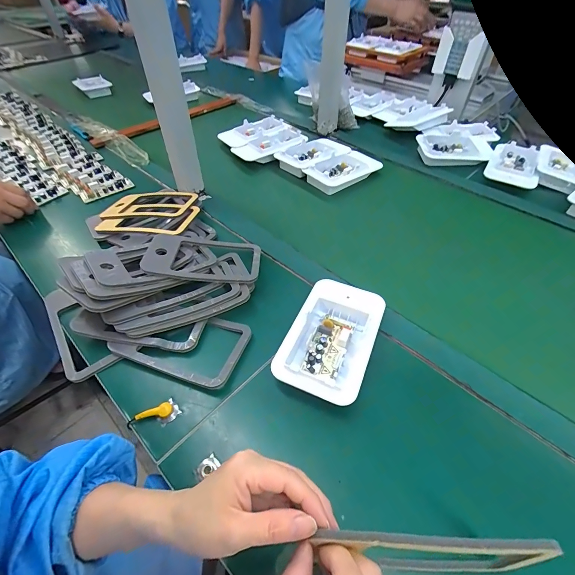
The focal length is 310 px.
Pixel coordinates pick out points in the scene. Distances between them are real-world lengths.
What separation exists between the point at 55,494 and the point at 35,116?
1.169 m

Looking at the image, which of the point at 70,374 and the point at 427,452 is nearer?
the point at 70,374

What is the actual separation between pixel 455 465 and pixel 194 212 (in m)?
0.589

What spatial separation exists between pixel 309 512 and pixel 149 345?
0.926ft

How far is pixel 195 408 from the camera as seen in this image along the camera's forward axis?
36.4 cm

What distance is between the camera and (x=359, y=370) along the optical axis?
363 millimetres

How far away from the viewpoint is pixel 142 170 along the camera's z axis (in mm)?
768

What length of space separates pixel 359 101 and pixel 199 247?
0.857 metres

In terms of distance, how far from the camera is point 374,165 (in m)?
0.733

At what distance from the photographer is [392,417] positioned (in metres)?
0.491

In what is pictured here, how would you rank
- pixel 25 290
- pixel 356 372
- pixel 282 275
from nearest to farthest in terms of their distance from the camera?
pixel 356 372
pixel 282 275
pixel 25 290

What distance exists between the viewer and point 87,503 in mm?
262

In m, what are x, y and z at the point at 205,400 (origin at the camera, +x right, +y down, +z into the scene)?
(-0.097, 0.134, 0.369)

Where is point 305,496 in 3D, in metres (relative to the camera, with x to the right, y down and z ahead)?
(0.013, 0.149, 0.224)

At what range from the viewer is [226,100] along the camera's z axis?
3.578 ft

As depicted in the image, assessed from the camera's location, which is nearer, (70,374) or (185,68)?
(70,374)

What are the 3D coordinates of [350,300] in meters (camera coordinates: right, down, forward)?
(0.089, 0.018, 0.441)

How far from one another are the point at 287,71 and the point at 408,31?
58.1 cm

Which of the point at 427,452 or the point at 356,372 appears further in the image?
the point at 427,452

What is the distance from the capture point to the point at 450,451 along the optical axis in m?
0.455

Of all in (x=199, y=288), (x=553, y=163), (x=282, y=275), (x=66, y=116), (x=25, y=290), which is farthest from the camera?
(x=66, y=116)

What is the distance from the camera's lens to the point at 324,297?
0.437m

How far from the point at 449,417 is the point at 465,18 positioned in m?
1.000
